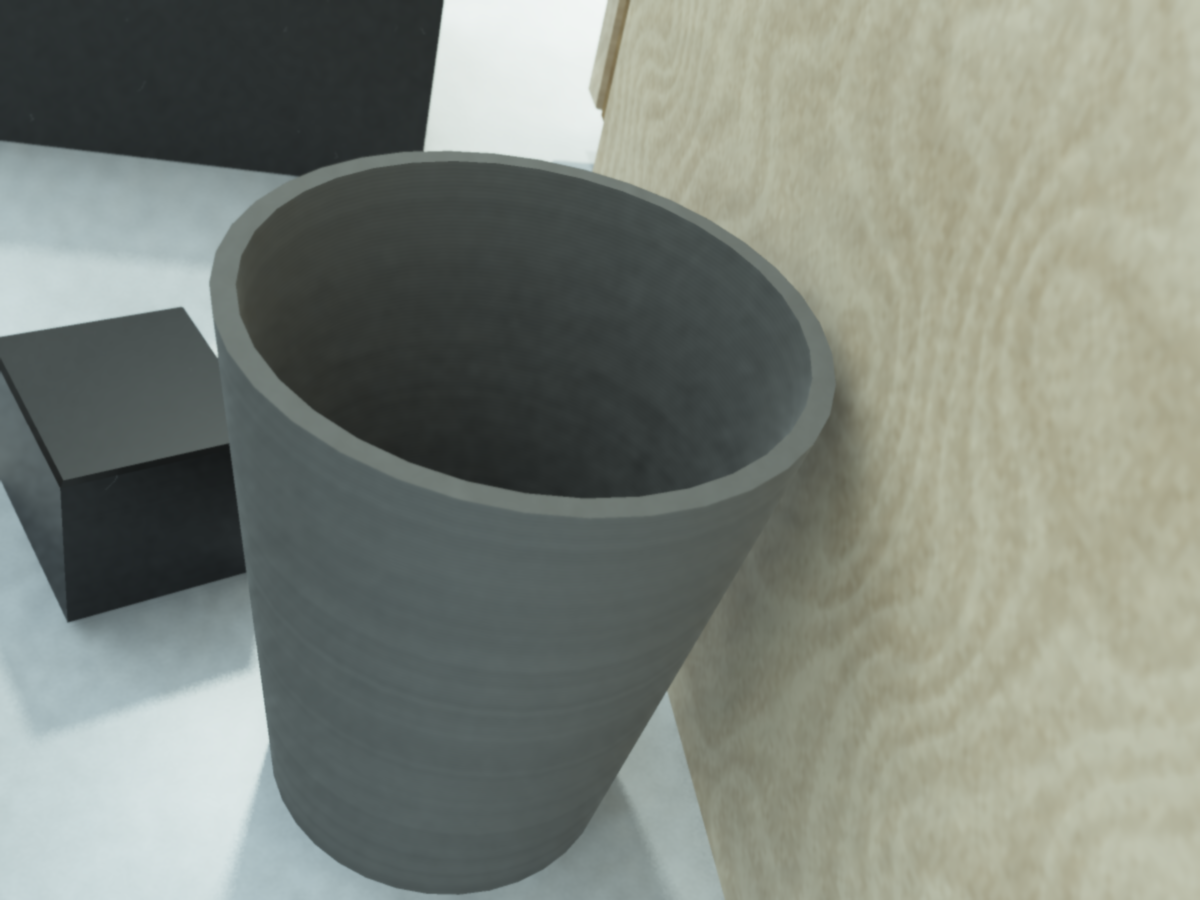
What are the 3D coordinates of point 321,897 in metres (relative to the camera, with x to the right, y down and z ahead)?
(-0.040, 0.065, 0.197)

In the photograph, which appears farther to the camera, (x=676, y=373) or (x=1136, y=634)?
(x=676, y=373)

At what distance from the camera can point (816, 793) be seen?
180mm

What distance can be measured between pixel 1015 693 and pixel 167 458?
0.137 metres

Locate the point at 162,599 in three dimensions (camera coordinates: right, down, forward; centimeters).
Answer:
(-7.5, 2.6, 23.3)

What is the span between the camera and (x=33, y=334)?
0.231m

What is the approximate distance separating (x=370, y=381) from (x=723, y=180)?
0.067 m

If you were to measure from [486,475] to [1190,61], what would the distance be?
5.20 inches

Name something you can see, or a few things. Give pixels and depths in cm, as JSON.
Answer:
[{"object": "cup", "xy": [455, 596], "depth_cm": 14.9}]

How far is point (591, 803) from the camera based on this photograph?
200 mm

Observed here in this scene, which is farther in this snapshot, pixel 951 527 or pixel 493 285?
pixel 493 285

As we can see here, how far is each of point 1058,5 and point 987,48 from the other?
0.013 meters

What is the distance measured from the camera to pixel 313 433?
5.54 inches

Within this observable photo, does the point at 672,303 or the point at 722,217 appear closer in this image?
the point at 672,303

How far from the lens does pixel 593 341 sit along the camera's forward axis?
207mm

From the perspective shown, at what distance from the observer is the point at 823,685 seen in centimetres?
17.9

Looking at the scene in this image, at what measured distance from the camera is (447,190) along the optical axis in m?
0.194

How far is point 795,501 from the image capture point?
19.1cm
